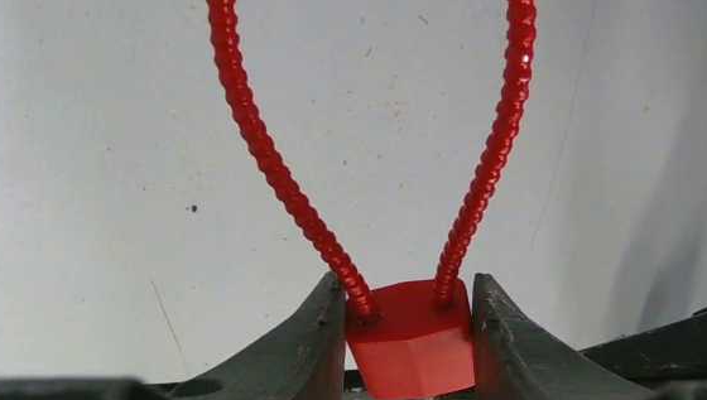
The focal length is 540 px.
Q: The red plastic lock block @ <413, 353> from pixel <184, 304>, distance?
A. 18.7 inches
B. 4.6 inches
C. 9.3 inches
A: C
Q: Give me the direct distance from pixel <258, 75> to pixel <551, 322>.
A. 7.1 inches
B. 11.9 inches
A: B
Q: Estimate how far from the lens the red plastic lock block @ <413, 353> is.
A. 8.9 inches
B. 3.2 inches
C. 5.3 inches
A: C
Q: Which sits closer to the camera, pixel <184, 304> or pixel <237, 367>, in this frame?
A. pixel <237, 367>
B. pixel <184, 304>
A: A
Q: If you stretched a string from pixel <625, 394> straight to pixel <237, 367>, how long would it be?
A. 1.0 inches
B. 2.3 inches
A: B
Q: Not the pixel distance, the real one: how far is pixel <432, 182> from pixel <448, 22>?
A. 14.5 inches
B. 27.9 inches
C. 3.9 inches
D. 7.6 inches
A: C
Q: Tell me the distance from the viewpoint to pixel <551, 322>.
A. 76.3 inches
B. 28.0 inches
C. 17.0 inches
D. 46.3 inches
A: C
